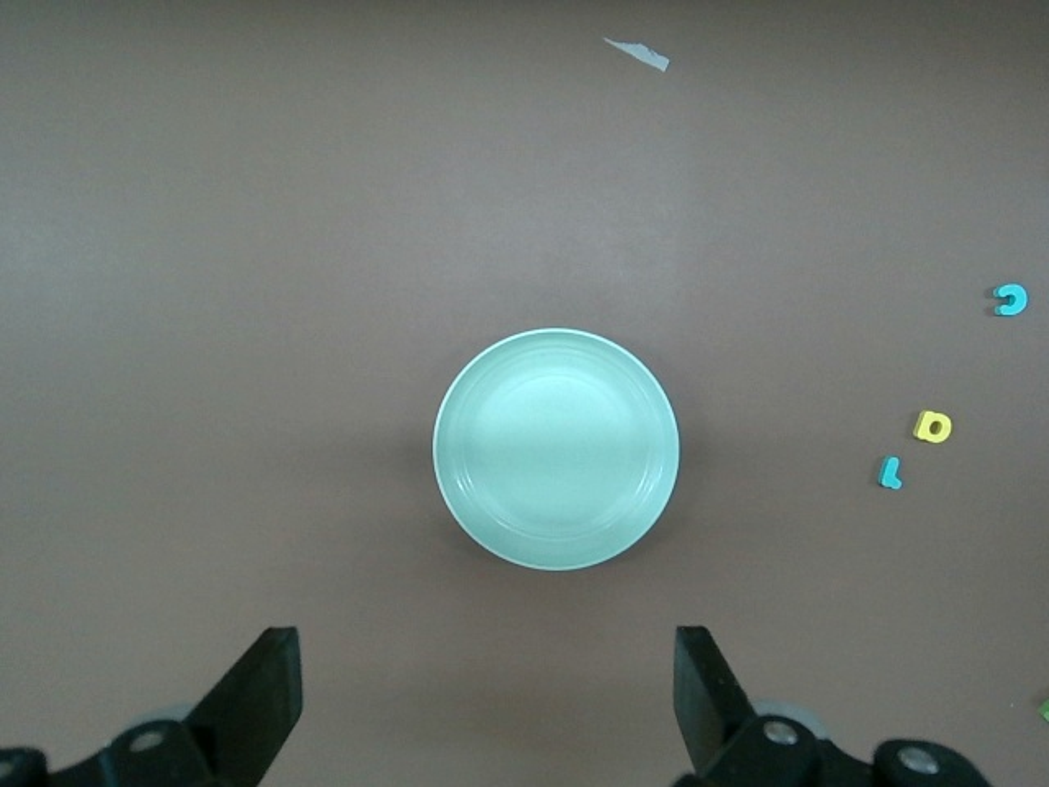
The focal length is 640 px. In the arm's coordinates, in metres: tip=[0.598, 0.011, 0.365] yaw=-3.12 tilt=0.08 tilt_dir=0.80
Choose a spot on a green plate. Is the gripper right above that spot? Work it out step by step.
Green plate: at (556, 448)
Going straight down, the gripper lands at: (541, 413)
Gap right in the picture ≈ 0.012 m
Gap up in the picture ≈ -0.030 m
Picture right, in the arm's axes = (cos(yaw), sin(yaw)) = (cos(-3.12), sin(-3.12)) = (-1.000, -0.022)
Picture up, in the arm's axes = (-sin(yaw), cos(yaw)) = (0.022, -1.000)
Move = gap right × picture right + gap up × picture up = 0.012 × (-1.000, -0.022) + (-0.030) × (0.022, -1.000) = (-0.013, 0.030) m
Target = tip + move = (0.598, 0.011) + (-0.013, 0.030) = (0.585, 0.041) m
Distance to move = √((-0.013)² + 0.030²) = 0.033 m
Lined up (within 0.02 m)? 0.033 ≥ 0.02, so no
